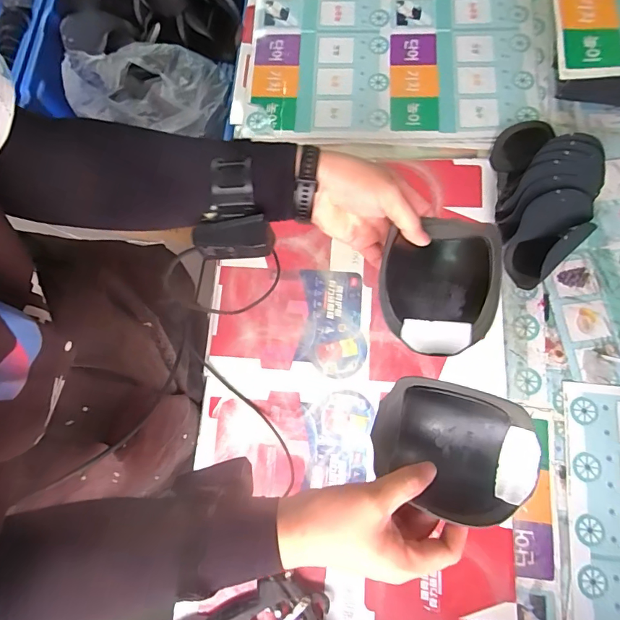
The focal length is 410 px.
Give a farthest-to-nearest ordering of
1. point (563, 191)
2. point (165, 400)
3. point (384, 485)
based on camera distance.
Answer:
point (563, 191) > point (165, 400) > point (384, 485)

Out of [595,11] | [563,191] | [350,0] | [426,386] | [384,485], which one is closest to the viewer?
[384,485]

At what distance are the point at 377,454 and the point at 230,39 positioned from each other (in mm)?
1027

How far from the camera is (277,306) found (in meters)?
0.69

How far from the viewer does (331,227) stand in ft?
1.29

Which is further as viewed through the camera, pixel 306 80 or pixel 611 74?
pixel 306 80

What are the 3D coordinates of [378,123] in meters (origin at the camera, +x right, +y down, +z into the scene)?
(0.128, -0.348, 0.773)

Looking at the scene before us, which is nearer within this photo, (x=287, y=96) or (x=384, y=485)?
(x=384, y=485)

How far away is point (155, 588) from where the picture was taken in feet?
0.98

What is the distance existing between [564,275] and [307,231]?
0.43m

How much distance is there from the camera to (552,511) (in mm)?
605

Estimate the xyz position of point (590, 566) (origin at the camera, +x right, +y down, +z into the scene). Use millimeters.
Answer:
(398, 365, 588)

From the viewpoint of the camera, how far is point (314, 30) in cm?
82.9

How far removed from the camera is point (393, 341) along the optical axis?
0.67 meters

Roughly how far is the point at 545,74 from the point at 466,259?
61.0 cm

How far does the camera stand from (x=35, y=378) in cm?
27.3

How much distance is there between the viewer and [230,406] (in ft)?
2.15

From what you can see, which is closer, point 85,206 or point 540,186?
point 85,206

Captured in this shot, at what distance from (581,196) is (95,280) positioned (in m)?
0.66

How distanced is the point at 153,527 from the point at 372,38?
2.944 ft

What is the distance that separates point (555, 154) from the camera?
0.62 m

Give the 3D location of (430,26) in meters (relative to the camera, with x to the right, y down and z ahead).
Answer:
(0.238, -0.562, 0.820)

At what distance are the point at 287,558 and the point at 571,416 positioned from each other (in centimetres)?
53.3
